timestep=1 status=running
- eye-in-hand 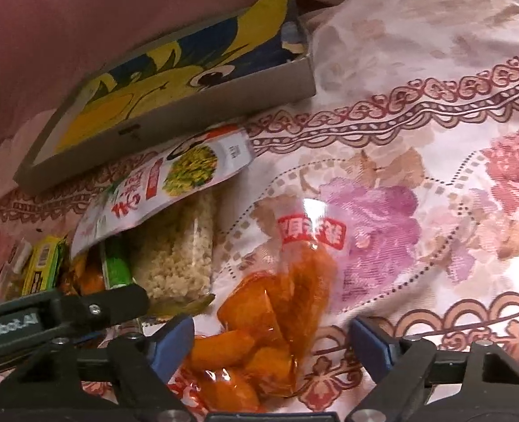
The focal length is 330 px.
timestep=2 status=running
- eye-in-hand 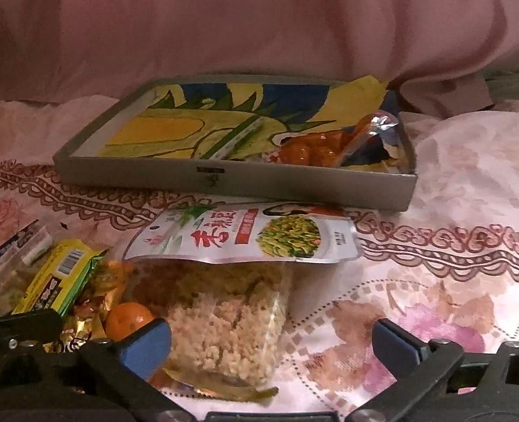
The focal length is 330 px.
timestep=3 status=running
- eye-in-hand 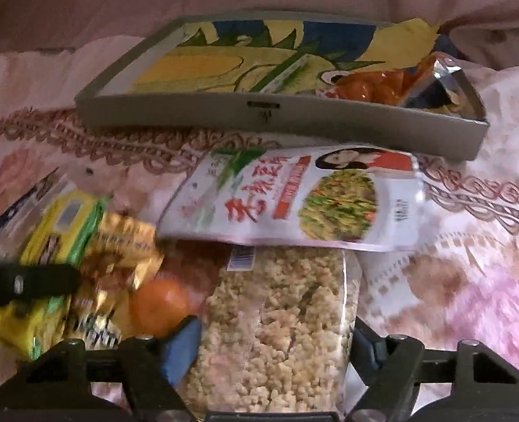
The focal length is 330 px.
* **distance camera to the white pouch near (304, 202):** 6.6 in
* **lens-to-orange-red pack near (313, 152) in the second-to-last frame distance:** 11.2 in
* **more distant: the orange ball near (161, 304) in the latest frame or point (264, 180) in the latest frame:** Point (264, 180) in the latest frame
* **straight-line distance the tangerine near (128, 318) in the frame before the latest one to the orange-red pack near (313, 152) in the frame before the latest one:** 7.8 in
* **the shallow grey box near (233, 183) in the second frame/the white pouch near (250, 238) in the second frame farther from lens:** The shallow grey box
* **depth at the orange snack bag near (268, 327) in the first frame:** 5.6 in
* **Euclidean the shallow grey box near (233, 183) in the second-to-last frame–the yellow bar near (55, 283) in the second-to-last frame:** 6.2 in
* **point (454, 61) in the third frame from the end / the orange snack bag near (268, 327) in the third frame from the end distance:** 10.3 in
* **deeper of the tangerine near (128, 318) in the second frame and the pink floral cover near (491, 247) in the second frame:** The pink floral cover
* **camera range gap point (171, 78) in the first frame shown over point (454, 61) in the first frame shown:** 6.2 in
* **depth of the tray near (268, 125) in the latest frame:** 9.4 in
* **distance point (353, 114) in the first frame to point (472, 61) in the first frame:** 4.8 in
